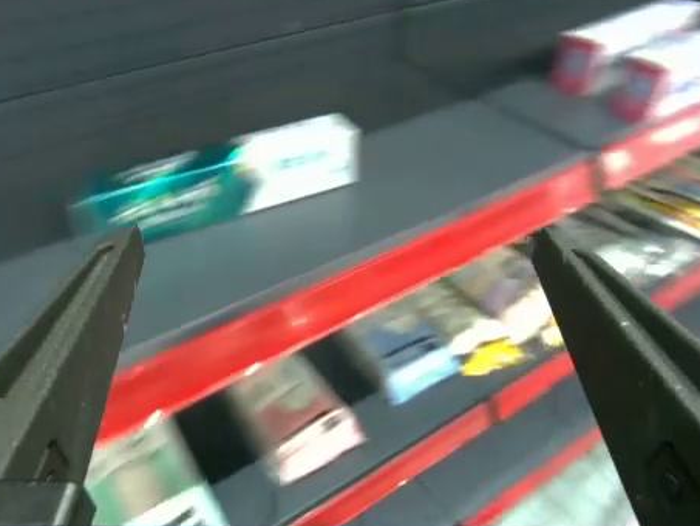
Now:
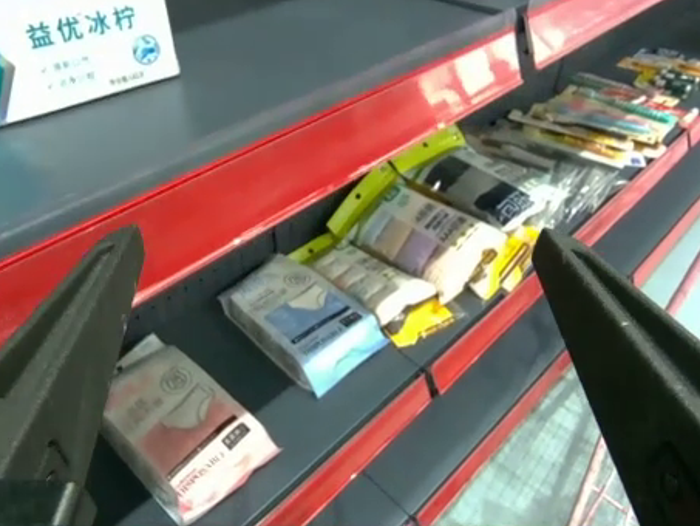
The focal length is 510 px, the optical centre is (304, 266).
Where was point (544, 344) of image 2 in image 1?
hidden
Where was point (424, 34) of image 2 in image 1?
[521, 170]
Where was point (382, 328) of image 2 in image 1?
[455, 357]
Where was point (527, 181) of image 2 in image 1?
[609, 246]
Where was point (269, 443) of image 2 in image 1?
[356, 434]
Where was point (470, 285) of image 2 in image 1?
[541, 333]
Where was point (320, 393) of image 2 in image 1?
[399, 402]
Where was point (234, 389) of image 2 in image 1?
[329, 387]
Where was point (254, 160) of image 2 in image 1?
[397, 257]
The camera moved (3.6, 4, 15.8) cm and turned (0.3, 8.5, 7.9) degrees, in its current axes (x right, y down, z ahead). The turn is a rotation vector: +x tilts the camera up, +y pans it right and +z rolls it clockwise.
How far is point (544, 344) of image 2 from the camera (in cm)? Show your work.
In image 1: hidden, so can't triangulate
Depth by eye ≈ 116.7 cm
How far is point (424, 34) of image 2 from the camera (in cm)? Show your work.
In image 1: (521, 170)
Lens distortion: small
With the camera's turn undone = (521, 170) rotated by (-0.3, -8.5, -7.9) degrees = (422, 155)
Shift in y = 155 − 34 = 121 px
Pixels from centre = 155 − 266 = -111 px
Depth = (focal length × move down − pixels from centre × move ahead) / shift = (510 × 4 − (-111) × 15.8) / 121 = (2040 − (-1753.8)) / 121 = 3793.8 / 121 = 31.4 cm
